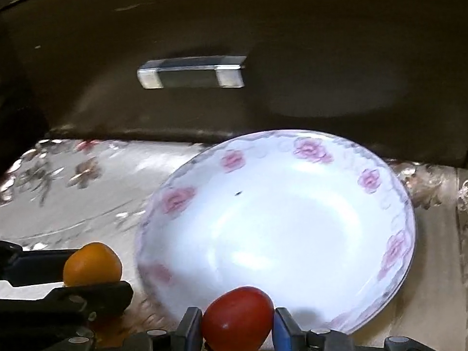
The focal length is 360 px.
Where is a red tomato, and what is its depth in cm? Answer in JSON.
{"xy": [236, 324], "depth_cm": 13.1}
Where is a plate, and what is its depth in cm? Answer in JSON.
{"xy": [304, 217], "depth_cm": 25.8}
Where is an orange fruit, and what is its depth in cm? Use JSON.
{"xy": [91, 265], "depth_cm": 17.3}
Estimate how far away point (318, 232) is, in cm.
24.8
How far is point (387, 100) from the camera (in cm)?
23.9
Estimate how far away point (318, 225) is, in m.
0.25
